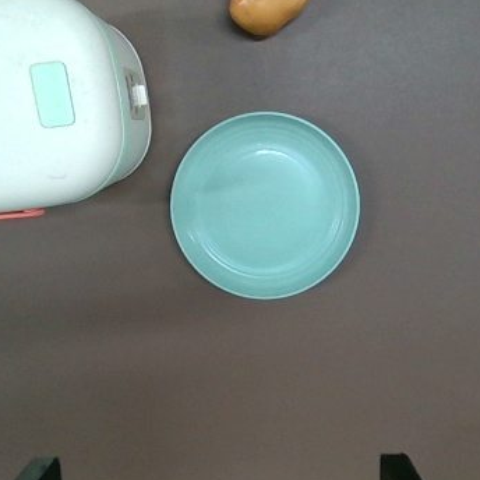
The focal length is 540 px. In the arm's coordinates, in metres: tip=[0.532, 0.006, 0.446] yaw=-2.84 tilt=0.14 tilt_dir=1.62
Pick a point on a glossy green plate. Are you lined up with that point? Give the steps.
Glossy green plate: pixel (264, 197)
Spot straight below the gripper: (267, 205)
Offset right in the image ≈ -0.002 m
Offset up in the image ≈ 0.009 m
Image right, in the arm's axes = (cos(yaw), sin(yaw)) = (cos(-2.84), sin(-2.84)) = (-0.955, -0.297)
Image up, in the arm's axes = (-sin(yaw), cos(yaw)) = (0.297, -0.955)
Move = offset right * image right + offset up * image up = -0.002 * (-0.955, -0.297) + 0.009 * (0.297, -0.955) = (0.005, -0.008) m
New position = tip + move = (0.532, 0.006) + (0.005, -0.008) = (0.537, -0.002) m
Distance to move = sqrt(0.005^2 + (-0.008)^2) = 0.009 m
Lined up (within 0.02 m)? 0.009 < 0.02, so yes
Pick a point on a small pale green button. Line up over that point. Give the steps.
Small pale green button: pixel (48, 76)
Spot straight below the gripper: (267, 205)
Offset right in the image ≈ -0.149 m
Offset up in the image ≈ 0.125 m
Image right, in the arm's axes = (cos(yaw), sin(yaw)) = (cos(-2.84), sin(-2.84)) = (-0.955, -0.297)
Image up, in the arm's axes = (-sin(yaw), cos(yaw)) = (0.297, -0.955)
Move = offset right * image right + offset up * image up = -0.149 * (-0.955, -0.297) + 0.125 * (0.297, -0.955) = (0.179, -0.075) m
New position = tip + move = (0.532, 0.006) + (0.179, -0.075) = (0.711, -0.069) m
Distance to move = sqrt(0.179^2 + (-0.075)^2) = 0.194 m
Lined up before moving (within 0.02 m)? 0.194 >= 0.02, so no
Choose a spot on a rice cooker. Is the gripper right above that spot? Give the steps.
Rice cooker: pixel (7, 99)
Spot straight below the gripper: (267, 205)
Offset right in the image ≈ -0.179 m
Offset up in the image ≈ 0.110 m
Image right, in the arm's axes = (cos(yaw), sin(yaw)) = (cos(-2.84), sin(-2.84)) = (-0.955, -0.297)
Image up, in the arm's axes = (-sin(yaw), cos(yaw)) = (0.297, -0.955)
Move = offset right * image right + offset up * image up = -0.179 * (-0.955, -0.297) + 0.110 * (0.297, -0.955) = (0.204, -0.052) m
New position = tip + move = (0.532, 0.006) + (0.204, -0.052) = (0.736, -0.046) m
Distance to move = sqrt(0.204^2 + (-0.052)^2) = 0.211 m
Lined up (within 0.02 m)? 0.211 >= 0.02, so no
